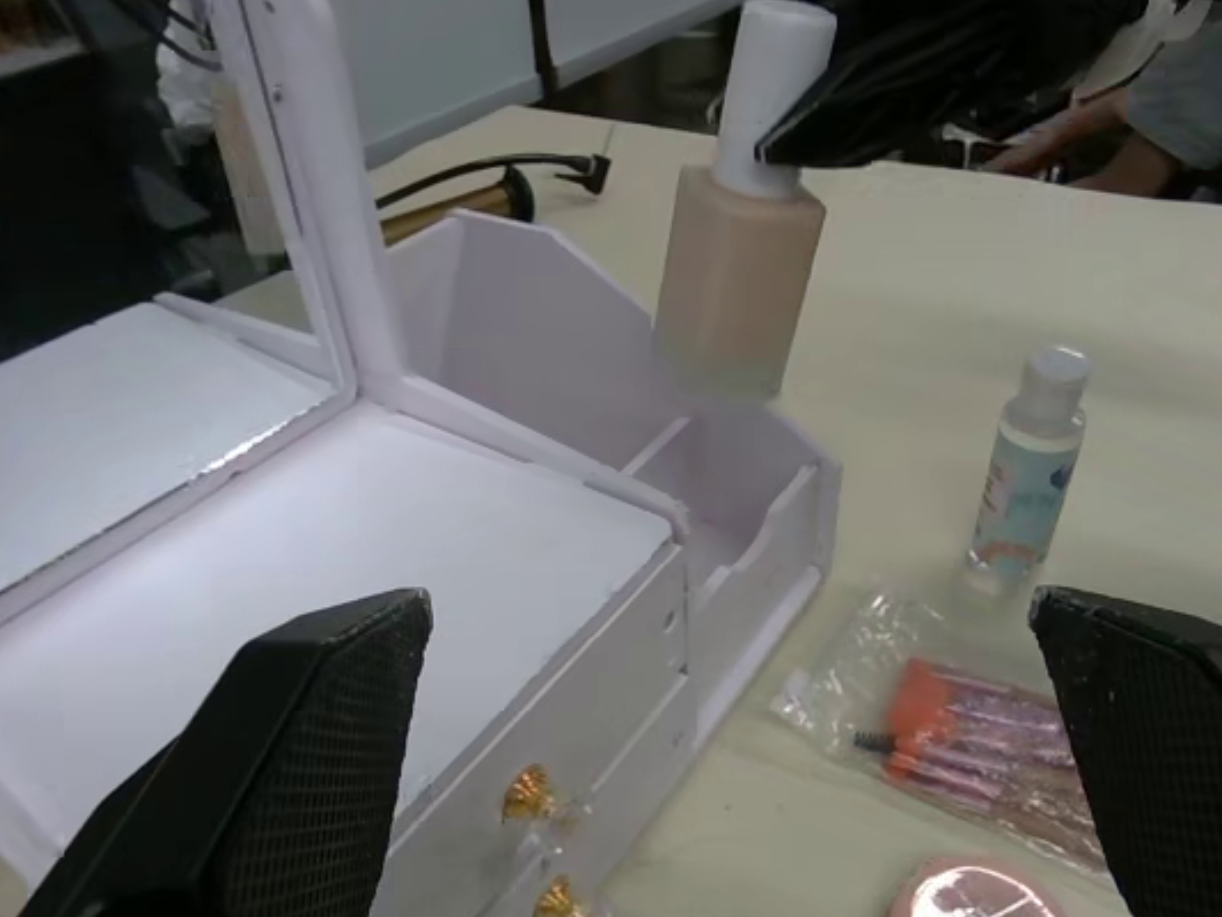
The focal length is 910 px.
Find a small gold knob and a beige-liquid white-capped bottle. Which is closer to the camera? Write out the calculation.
Small gold knob: pixel (526, 801), depth ≈ 21.2 cm
Beige-liquid white-capped bottle: pixel (746, 223), depth ≈ 25.8 cm
Comparison: 21.2 < 25.8
Answer: small gold knob
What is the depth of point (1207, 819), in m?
0.07
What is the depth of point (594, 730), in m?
0.23
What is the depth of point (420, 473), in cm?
27.0
